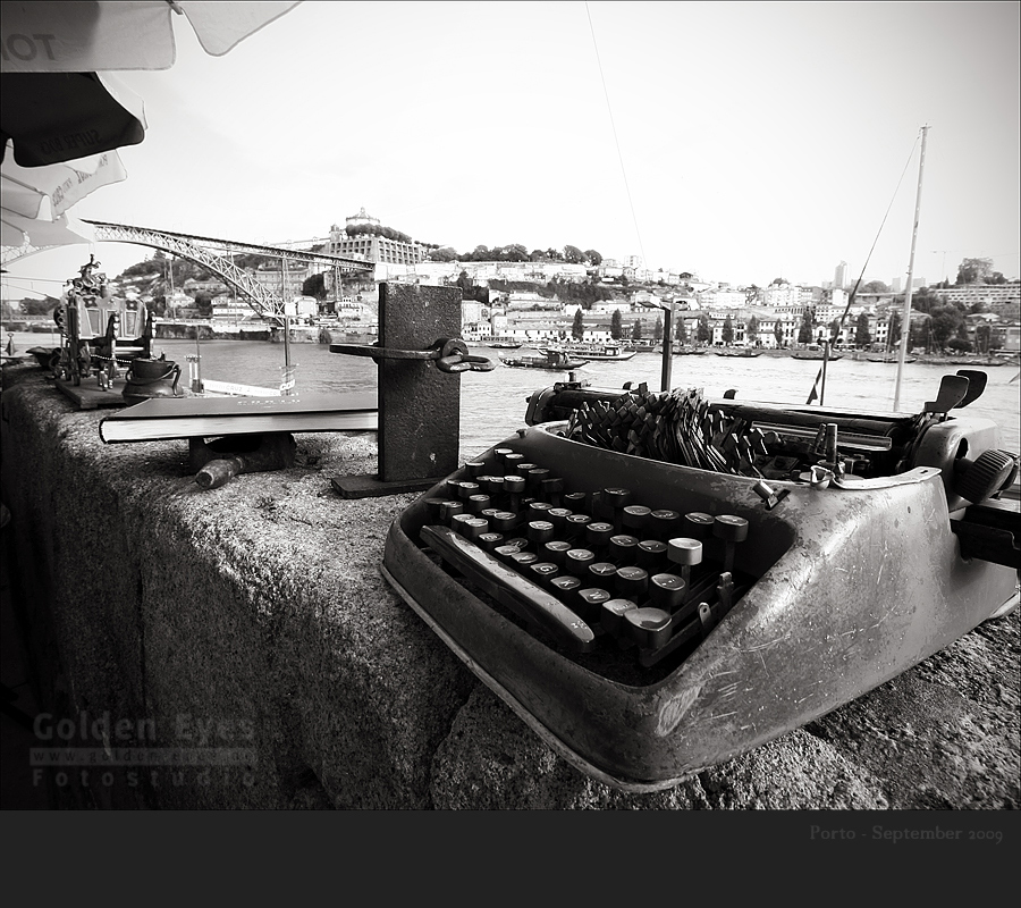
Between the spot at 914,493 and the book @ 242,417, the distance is 63.5 centimeters.
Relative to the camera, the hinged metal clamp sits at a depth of 73.3 centimeters.
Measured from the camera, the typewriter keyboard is 42.4 centimeters away.
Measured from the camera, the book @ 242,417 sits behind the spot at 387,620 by 29.1 centimeters.
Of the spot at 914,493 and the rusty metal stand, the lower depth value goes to the spot at 914,493.
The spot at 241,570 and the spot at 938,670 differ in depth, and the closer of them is the spot at 938,670.
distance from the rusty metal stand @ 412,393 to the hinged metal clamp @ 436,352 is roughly 5.8 centimeters
